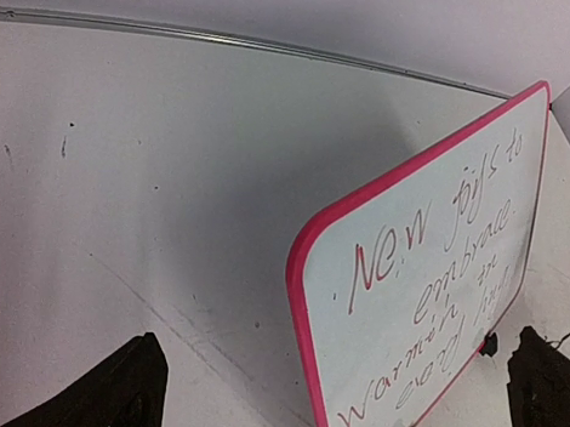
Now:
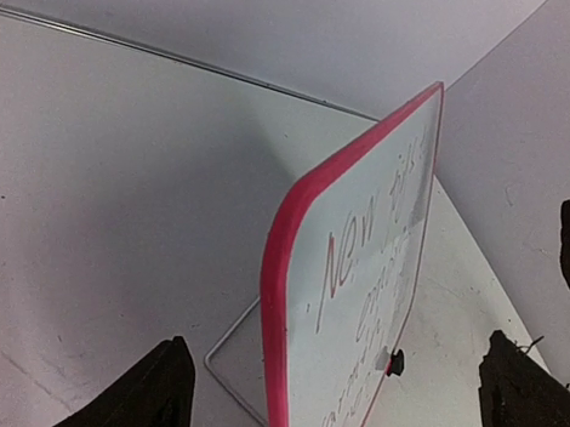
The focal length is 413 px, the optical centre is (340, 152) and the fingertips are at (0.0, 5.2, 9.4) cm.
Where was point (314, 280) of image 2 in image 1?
[340, 278]
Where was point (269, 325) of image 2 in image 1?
[293, 308]
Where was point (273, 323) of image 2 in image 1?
[295, 307]
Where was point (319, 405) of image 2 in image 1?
[362, 370]
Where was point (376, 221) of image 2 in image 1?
[430, 227]
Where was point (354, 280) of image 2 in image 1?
[401, 276]
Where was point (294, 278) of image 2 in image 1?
[312, 278]
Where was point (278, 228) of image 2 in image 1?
[298, 244]
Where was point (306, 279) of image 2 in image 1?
[329, 278]
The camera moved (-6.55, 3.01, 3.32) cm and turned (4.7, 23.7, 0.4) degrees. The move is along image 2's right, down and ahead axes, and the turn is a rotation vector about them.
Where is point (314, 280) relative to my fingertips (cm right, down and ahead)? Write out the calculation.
In image 1: (340, 278)
Lens distortion: small
Without the rotation = (340, 278) rotated by (-4.7, -23.7, -0.4) degrees = (157, 331)
Parallax in x = 157 − 314 = -157 px
Pixels from centre = 157 − 340 = -183 px
Depth = (focal length × move right − pixels from centre × move ahead) / parallax = (413 × (-6.55) − (-183) × 3.32) / (-157) = (-2705.15 − (-607.56)) / (-157) = -2097.59 / (-157) = 13.4 cm
Right of the camera ≈ -0.9 cm
Down from the camera ≈ 4.3 cm
From the fingertips = (right, down, depth) − fingertips = (-0.9, 4.3, 13.4) − (0.0, 5.2, 9.4) = (-0.9, -0.9, 4.0) cm
Would the fingertips close on that exact spot? no
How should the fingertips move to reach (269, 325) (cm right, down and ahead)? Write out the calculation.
In image 1: (293, 308)
Lens distortion: large, but it mostly cancels out here
Without the rotation = (293, 308) rotated by (-4.7, -23.7, -0.4) degrees = (95, 377)
Parallax in x = 95 − 269 = -174 px
Pixels from centre = 95 − 340 = -245 px
Depth = (focal length × move right − pixels from centre × move ahead) / parallax = (413 × (-6.55) − (-245) × 3.32) / (-174) = (-2705.15 − (-813.4)) / (-174) = -1891.75 / (-174) = 10.9 cm
Right of the camera ≈ -2.0 cm
Down from the camera ≈ 4.9 cm
From the fingertips = (right, down, depth) − fingertips = (-2.0, 4.9, 10.9) − (0.0, 5.2, 9.4) = (-2.0, -0.3, 1.5) cm
Would the fingertips close on that exact spot? maybe
